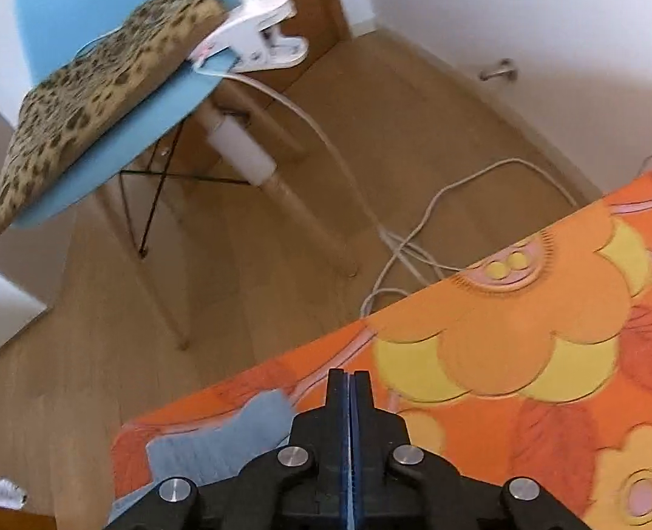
Which of the two, the spot at (x=322, y=512) or the spot at (x=421, y=216), is further from the camera?

the spot at (x=421, y=216)

How far from the spot at (x=486, y=215) is the spot at (x=292, y=80)?

0.787 m

distance from camera to the spot at (x=51, y=202)?

0.319 m

camera-to-spot at (x=292, y=80) minus camera-to-spot at (x=486, y=215)?

0.478 m

